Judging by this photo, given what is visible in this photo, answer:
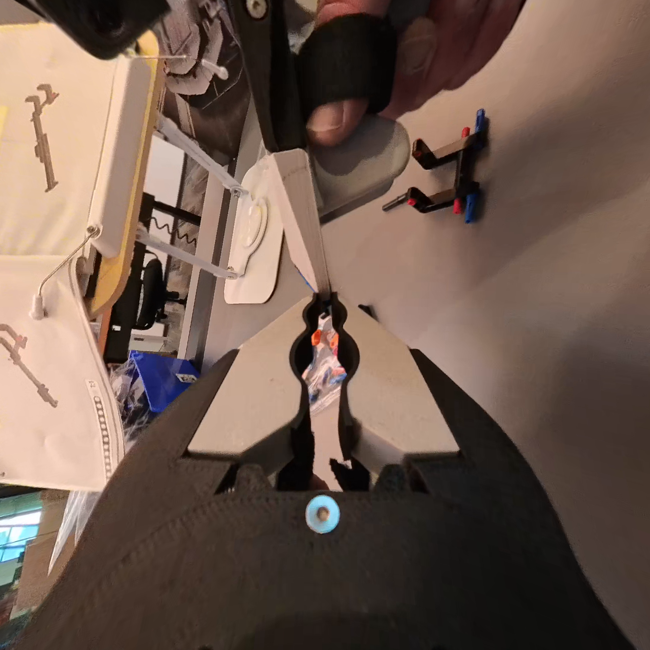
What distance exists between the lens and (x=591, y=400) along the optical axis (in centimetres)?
12.1

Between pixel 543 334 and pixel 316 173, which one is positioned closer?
pixel 316 173

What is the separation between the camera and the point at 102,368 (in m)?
0.264

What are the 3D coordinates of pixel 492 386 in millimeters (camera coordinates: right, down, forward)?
(93, 34, 151)

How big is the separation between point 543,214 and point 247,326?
0.337 meters

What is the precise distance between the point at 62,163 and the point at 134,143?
69 mm

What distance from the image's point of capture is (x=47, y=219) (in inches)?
9.98

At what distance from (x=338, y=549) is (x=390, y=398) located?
0.039 meters

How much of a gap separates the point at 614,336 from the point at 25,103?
20.30 inches

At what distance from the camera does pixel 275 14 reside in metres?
0.084

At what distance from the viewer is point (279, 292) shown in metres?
0.336

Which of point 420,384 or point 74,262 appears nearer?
point 420,384

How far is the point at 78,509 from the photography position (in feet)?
1.039

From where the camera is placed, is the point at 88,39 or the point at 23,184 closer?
the point at 88,39

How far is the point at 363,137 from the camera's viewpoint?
0.111 metres

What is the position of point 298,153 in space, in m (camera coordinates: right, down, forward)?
(-0.010, -0.063, 0.100)

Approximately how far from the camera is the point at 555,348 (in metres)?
0.133

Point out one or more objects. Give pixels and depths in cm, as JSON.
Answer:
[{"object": "instruction booklet", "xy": [52, 176], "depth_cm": 26.2}, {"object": "black sub-assembly", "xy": [463, 171], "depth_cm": 17.2}, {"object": "blue bin", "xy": [158, 380], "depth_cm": 40.9}]
